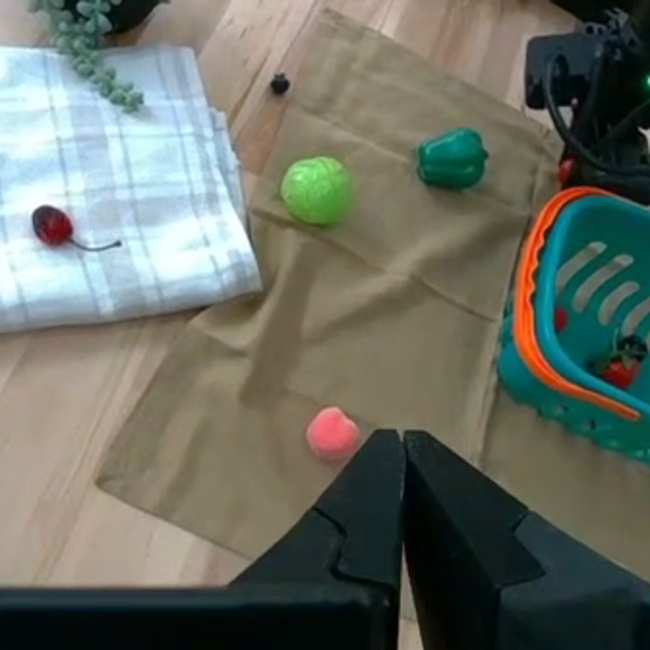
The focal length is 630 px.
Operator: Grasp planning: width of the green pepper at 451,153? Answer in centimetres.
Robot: 5.2 cm
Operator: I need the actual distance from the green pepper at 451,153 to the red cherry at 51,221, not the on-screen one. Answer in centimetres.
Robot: 29.7 cm
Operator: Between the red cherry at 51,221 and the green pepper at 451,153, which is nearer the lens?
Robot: The red cherry
